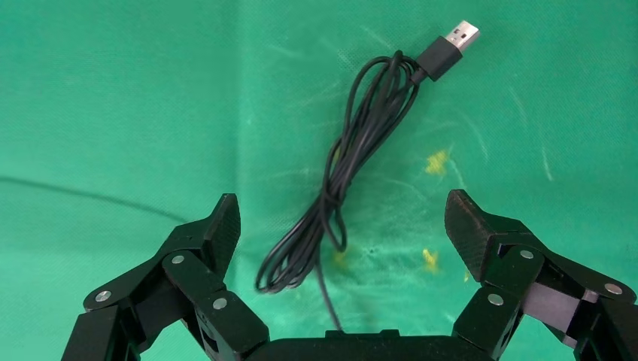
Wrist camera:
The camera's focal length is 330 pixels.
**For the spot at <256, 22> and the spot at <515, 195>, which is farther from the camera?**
the spot at <515, 195>

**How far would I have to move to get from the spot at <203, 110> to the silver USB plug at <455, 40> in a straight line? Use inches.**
~5.4 inches

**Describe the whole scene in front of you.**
A black cable, looped into a bundle, lies on a green surface with pale scuffs and a few yellow marks. It has a silver USB plug at its upper end. My two black gripper fingers are open at the bottom of the view, on either side of the cable's lower part.

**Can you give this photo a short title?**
Bundled cable between gripper fingers

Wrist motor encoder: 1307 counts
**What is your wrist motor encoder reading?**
My wrist motor encoder reads 1307 counts.

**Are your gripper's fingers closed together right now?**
No, they're apart.

